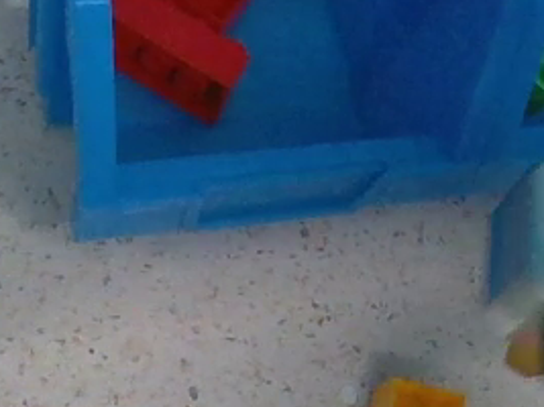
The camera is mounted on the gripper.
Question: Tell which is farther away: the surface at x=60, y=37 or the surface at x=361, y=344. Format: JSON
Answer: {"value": "surface at x=361, y=344"}

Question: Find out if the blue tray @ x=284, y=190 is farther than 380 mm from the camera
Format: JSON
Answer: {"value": false}

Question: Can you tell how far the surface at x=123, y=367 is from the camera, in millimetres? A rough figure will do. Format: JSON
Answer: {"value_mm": 293}

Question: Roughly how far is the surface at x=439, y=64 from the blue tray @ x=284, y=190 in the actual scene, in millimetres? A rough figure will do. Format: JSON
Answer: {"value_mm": 76}

